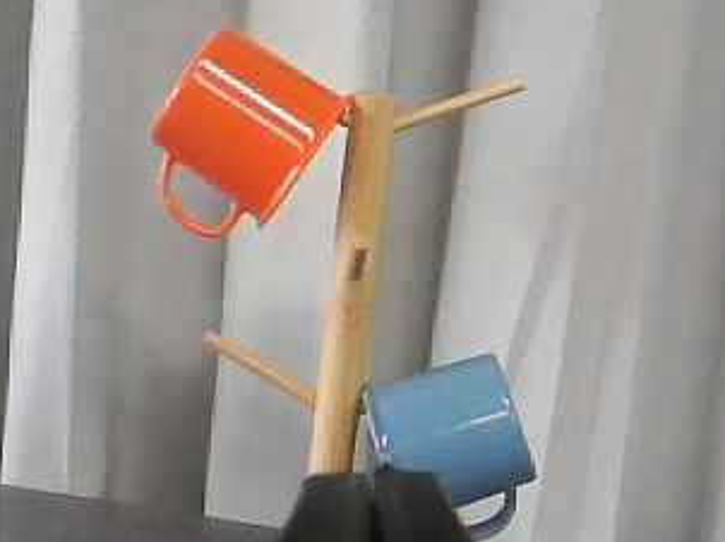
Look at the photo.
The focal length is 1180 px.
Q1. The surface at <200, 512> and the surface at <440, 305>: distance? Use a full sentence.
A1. The real-world distance between the surface at <200, 512> and the surface at <440, 305> is approximately 0.215 m.

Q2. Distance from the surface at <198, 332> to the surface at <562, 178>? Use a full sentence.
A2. Between the surface at <562, 178> and the surface at <198, 332>, the distance is 0.251 m.

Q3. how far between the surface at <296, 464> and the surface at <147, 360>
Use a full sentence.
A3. The Euclidean distance from the surface at <296, 464> to the surface at <147, 360> measures 0.120 m.

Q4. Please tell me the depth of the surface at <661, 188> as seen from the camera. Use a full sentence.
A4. As far as I can tell, the surface at <661, 188> is 0.673 m from the camera.

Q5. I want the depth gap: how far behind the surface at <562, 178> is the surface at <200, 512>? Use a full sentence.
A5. From the camera, the surface at <200, 512> is more distant than the surface at <562, 178> by 0.105 m.

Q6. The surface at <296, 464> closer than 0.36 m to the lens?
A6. No.

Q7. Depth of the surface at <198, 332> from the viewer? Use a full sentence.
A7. In this image, the depth of the surface at <198, 332> is roughly 0.755 m.

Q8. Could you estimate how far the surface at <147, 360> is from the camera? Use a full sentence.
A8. As far as I can tell, the surface at <147, 360> is 0.766 m from the camera.

